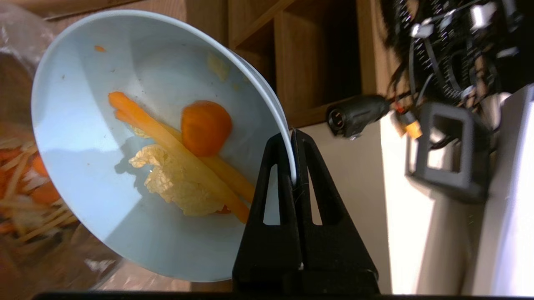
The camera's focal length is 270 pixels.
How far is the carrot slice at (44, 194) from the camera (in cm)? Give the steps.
Physical size: about 3.0 cm
Edge pixels: (39, 186), (50, 204)
Apparent size = sqrt((50 - 39)^2 + (204 - 186)^2) = 21 px
Distance = focal length * physical size / apparent size = 270 * 3.0 / 21 = 38.6 cm
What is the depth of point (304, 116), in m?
0.37
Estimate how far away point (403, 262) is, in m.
0.27
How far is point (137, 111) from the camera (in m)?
0.18
